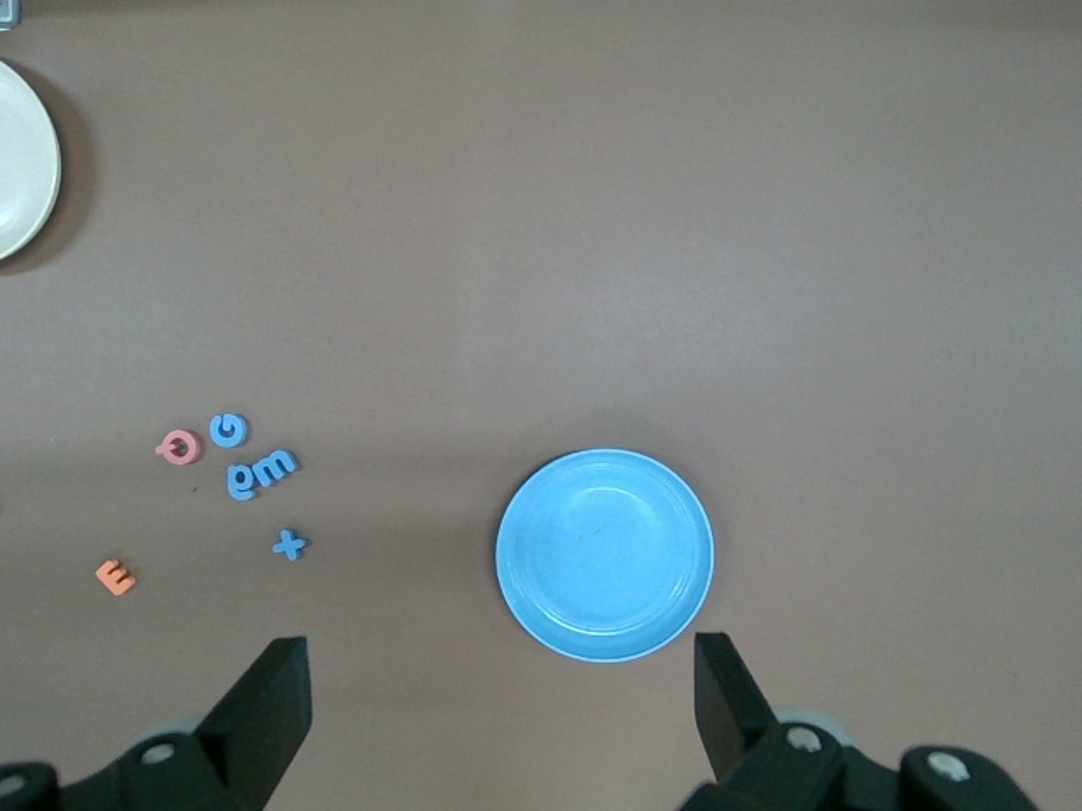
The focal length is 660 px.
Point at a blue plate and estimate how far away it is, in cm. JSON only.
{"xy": [606, 539], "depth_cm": 61.3}
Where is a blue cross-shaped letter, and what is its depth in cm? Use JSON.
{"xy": [291, 544], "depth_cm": 61.4}
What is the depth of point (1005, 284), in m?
0.599
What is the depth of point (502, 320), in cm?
60.7
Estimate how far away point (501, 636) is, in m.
0.622
